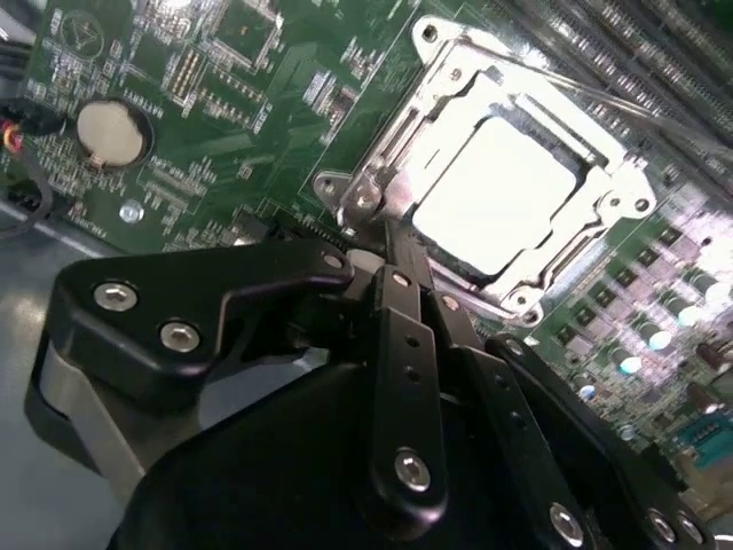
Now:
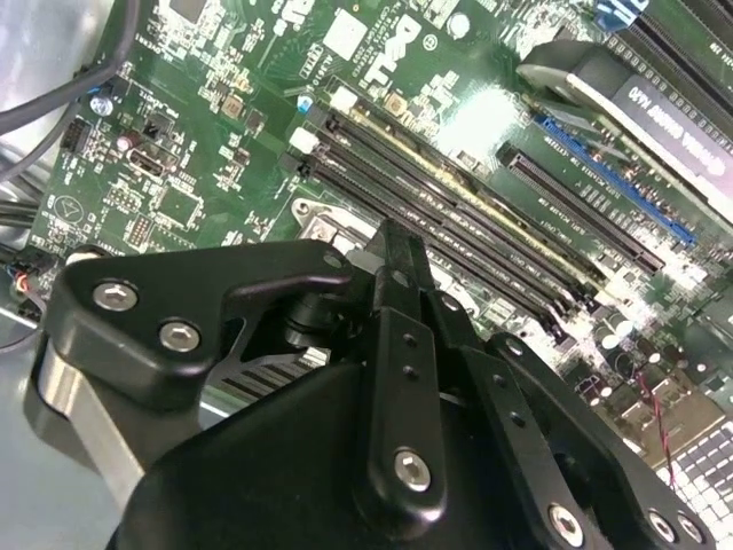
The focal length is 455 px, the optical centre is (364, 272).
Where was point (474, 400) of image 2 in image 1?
on the gripper
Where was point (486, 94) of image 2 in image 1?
out of view
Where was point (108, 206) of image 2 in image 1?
[140, 31]
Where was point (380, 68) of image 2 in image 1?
out of view
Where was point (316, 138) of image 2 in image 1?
out of view
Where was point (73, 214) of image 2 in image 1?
[89, 45]
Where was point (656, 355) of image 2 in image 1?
out of view
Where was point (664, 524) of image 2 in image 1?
on the gripper
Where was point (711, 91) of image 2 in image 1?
out of view
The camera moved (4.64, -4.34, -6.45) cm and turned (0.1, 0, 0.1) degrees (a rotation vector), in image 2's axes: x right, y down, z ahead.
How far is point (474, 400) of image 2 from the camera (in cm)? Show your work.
Match in image 1: it moves with the camera, so can't triangulate
Depth ≈ 8.8 cm
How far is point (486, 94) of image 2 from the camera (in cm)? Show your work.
Match in image 1: out of view, so can't triangulate
Depth ≈ 18.0 cm
